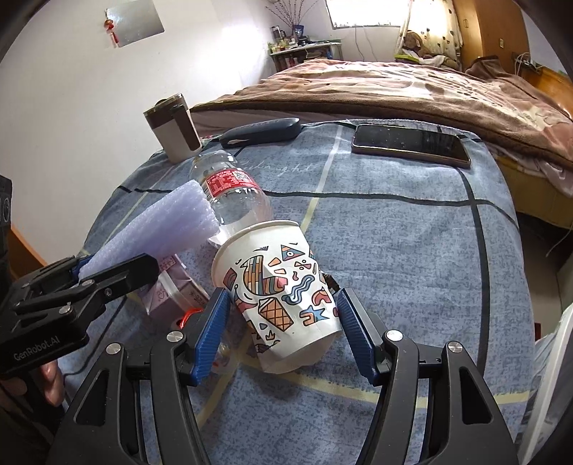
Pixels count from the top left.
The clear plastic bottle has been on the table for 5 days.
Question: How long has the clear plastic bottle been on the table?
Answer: 5 days.

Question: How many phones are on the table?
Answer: There is one phone on the table.

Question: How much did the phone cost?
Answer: The photo doesn't show what the phone cost, so I can't tell.

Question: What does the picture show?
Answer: Two black grippers, one holding a pale purple item, reach over a blue-grey cloth with a patterned paper cup, a clear bottle with a red label, a phone and other small items, with a bed behind.

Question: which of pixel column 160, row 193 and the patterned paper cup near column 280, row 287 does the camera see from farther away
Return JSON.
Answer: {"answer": "pixel column 160, row 193"}

